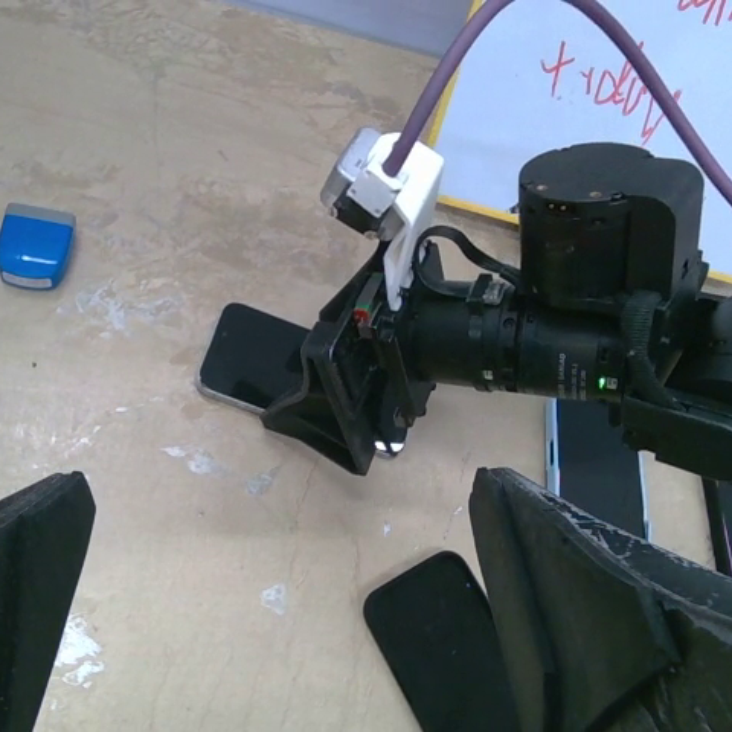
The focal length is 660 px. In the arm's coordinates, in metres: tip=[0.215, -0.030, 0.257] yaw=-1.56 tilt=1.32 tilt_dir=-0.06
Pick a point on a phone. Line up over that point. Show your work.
Phone: pixel (592, 464)
Where the gripper would land: (182, 620)
Gap right in the picture ≈ 0.279 m
Gap up in the picture ≈ 0.114 m
Picture right, in the arm's axes = (cos(yaw), sin(yaw)) = (cos(-1.56), sin(-1.56)) = (0.011, -1.000)
Picture up, in the arm's axes = (-sin(yaw), cos(yaw)) = (1.000, 0.011)
Move = gap right × picture right + gap up × picture up = 0.279 × (0.011, -1.000) + 0.114 × (1.000, 0.011) = (0.117, -0.278) m
Goal = tip + move = (0.215, -0.030) + (0.117, -0.278) = (0.332, -0.308) m
Distance to move = √(0.117² + (-0.278)²) = 0.302 m
Already lined up (within 0.02 m)? 0.302 ≥ 0.02, so no
